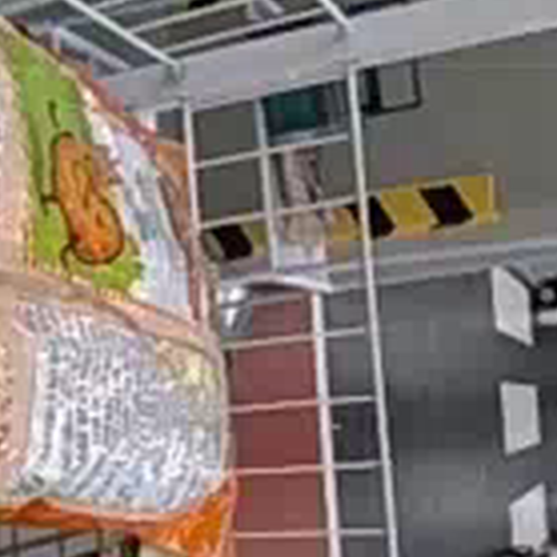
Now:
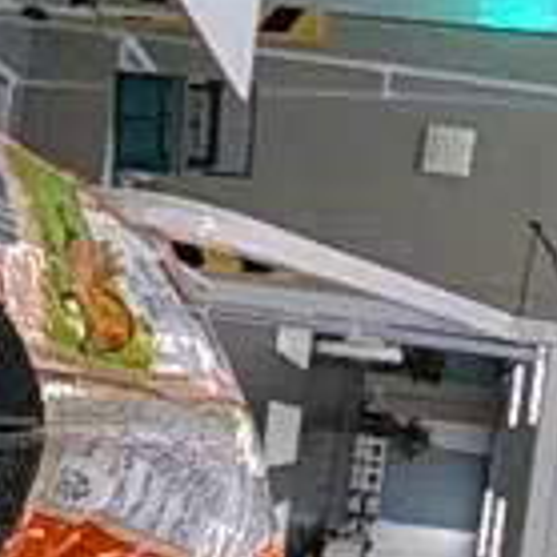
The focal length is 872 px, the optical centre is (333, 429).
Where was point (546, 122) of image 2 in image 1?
out of view
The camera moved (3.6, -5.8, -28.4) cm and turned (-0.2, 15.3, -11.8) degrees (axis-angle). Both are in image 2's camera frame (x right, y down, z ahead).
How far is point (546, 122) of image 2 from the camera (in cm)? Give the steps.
Match in image 1: out of view, so can't triangulate
Estimated depth ~ 221.4 cm
